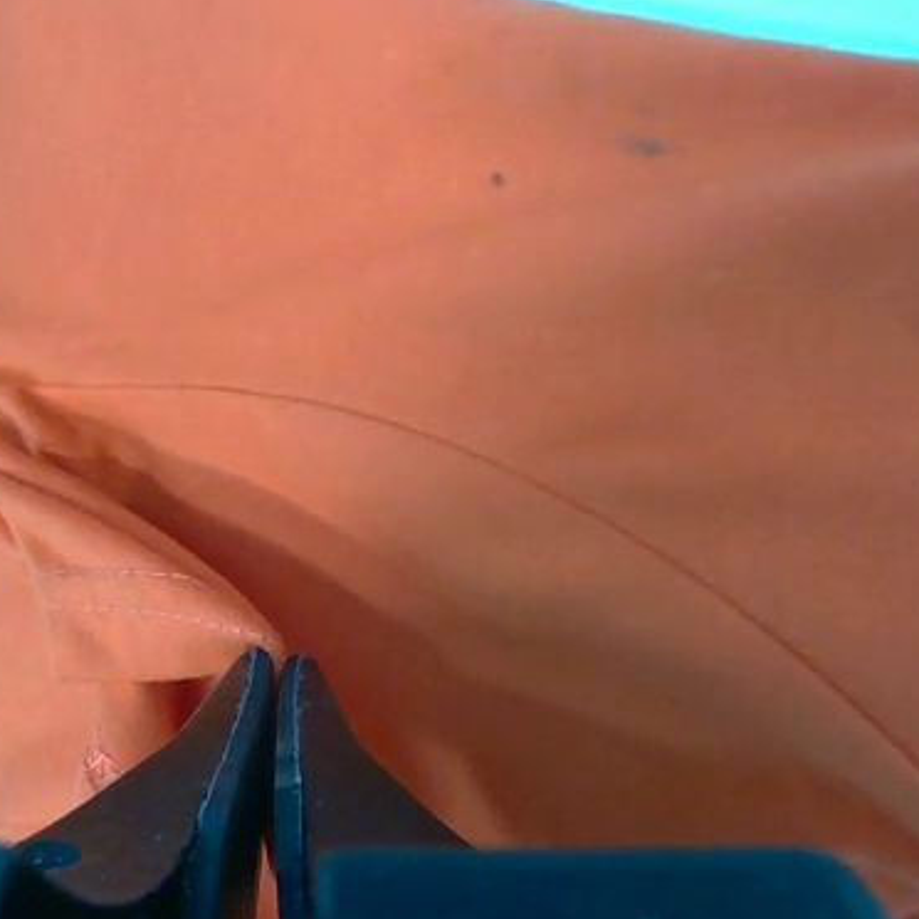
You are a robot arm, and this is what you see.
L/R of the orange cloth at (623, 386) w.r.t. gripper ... right
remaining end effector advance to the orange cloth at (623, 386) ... 1.5 cm
